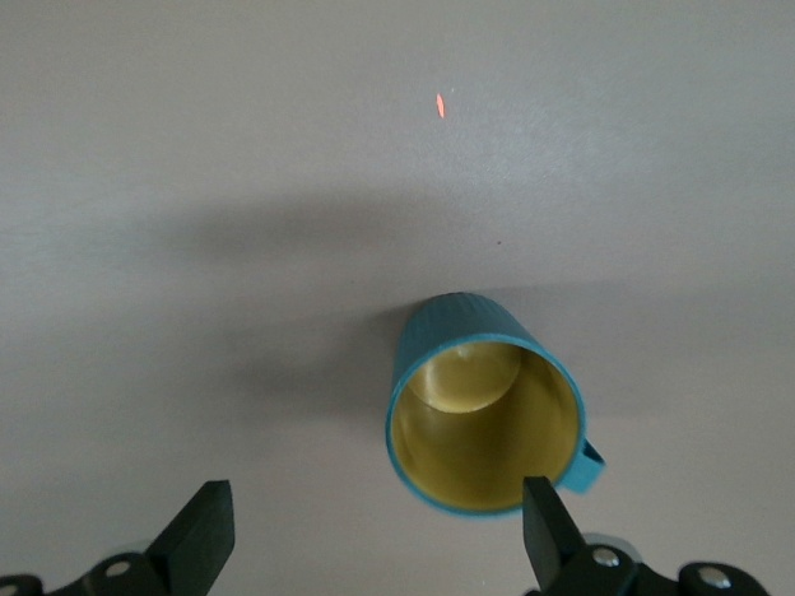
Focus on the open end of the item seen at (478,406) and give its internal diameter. 8.0 cm
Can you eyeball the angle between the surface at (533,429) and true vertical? 4 deg
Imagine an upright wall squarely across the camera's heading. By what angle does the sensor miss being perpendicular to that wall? 12 deg
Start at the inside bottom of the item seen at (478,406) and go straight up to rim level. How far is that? 9.4 cm
